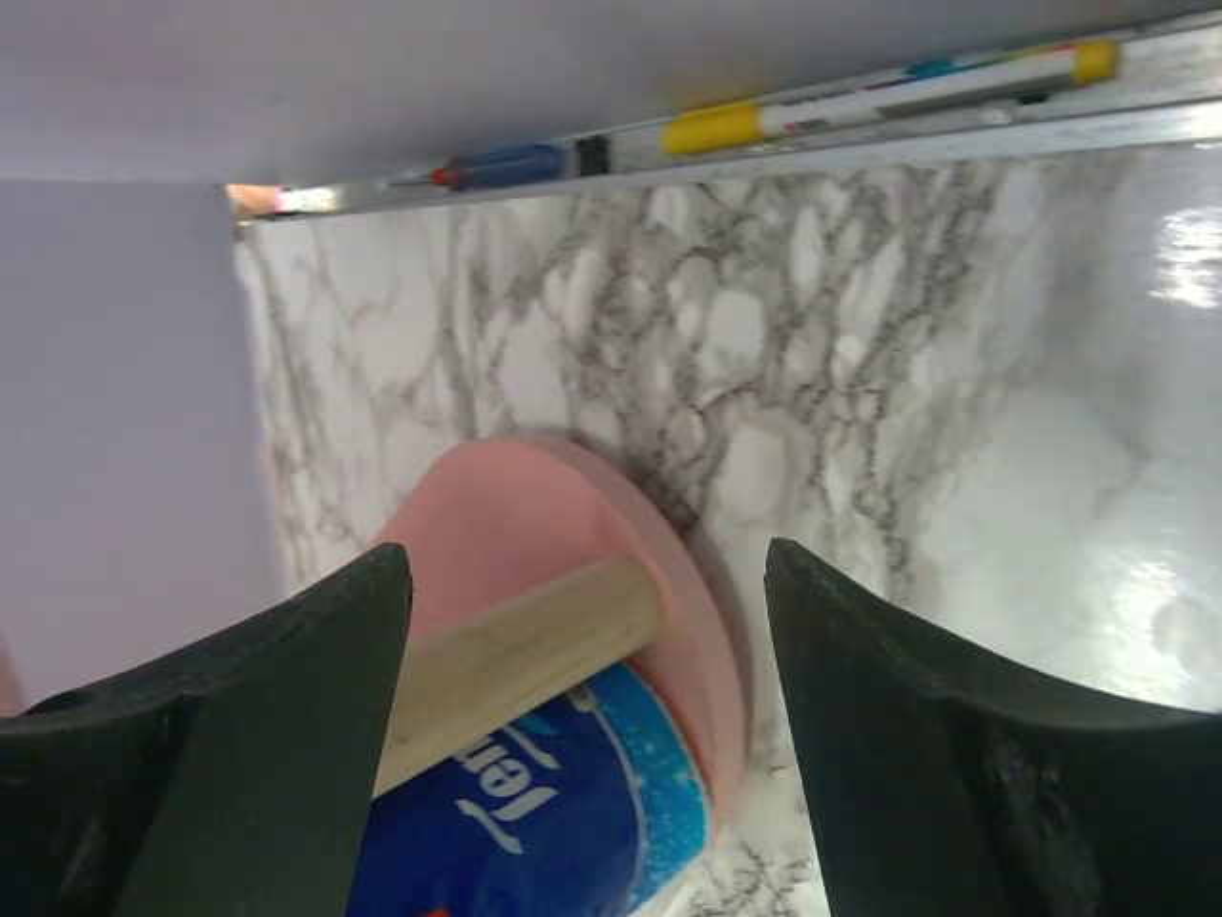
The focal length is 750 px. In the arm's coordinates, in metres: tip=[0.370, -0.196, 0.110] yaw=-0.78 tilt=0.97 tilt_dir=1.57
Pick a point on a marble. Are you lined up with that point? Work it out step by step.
Marble: at (944, 377)
Going straight down, the gripper lands at: (832, 471)
Error right in the picture ≈ 0.029 m
Error up in the picture ≈ 0.029 m
Picture right, in the arm's axes = (cos(yaw), sin(yaw)) = (cos(-0.78), sin(-0.78)) = (0.711, -0.703)
Picture up, in the arm's axes = (-sin(yaw), cos(yaw)) = (0.703, 0.711)
Move = error right × picture right + error up × picture up = 0.029 × (0.711, -0.703) + 0.029 × (0.703, 0.711) = (0.041, 0.000) m
Target = tip + move = (0.370, -0.196) + (0.041, 0.000) = (0.411, -0.196) m
Length of the move = √(0.041² + 0.000²) = 0.041 m
Lined up (within 0.02 m)? 0.041 ≥ 0.02, so no
